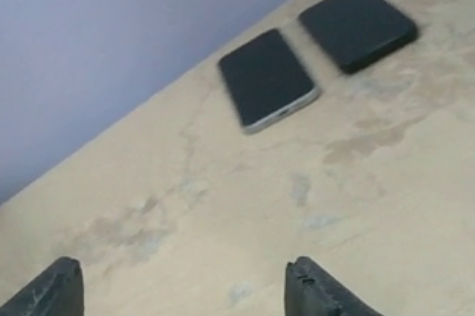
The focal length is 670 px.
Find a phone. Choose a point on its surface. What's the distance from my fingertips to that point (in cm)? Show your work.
Where the fingertips would meet: pixel (183, 269), depth ≈ 15.0 cm
Phone: pixel (271, 84), depth ≈ 57.7 cm
Ahead = object depth − fingertip depth = 57.7 − 15.0 = 42.7 cm
Right of the fingertips ≈ 7.1 cm
Down from the fingertips ≈ -11.7 cm
Distance = √(ahead² + right² + down²) = √(42.7² + 7.1² + (-11.7)²) = 44.8 cm
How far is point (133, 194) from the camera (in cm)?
57.7
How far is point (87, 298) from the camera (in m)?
0.499
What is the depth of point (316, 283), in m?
0.120
